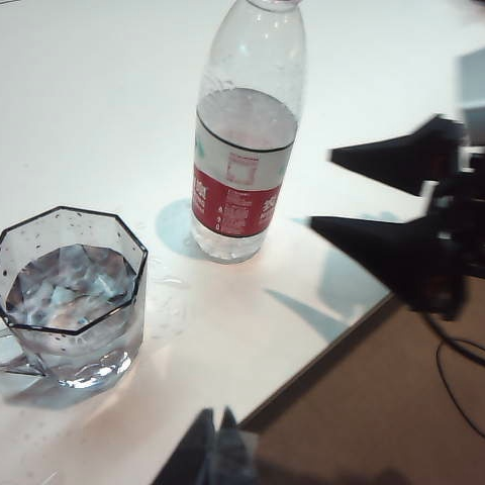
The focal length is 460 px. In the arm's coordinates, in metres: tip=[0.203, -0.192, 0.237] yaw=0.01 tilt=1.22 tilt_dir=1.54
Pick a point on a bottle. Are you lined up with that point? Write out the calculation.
Bottle: at (249, 106)
Spot straight below the gripper: below the picture
Gap right in the picture ≈ 0.005 m
Gap up in the picture ≈ 0.204 m
Picture right, in the arm's axes = (cos(yaw), sin(yaw)) = (cos(0.01), sin(0.01)) = (1.000, 0.010)
Picture up, in the arm's axes = (-sin(yaw), cos(yaw)) = (-0.010, 1.000)
Move = gap right × picture right + gap up × picture up = 0.005 × (1.000, 0.010) + 0.204 × (-0.010, 1.000) = (0.003, 0.204) m
New position = tip + move = (0.203, -0.192) + (0.003, 0.204) = (0.206, 0.012) m
Length of the move = √(0.003² + 0.204²) = 0.204 m
Lined up (within 0.02 m)? 0.204 ≥ 0.02, so no
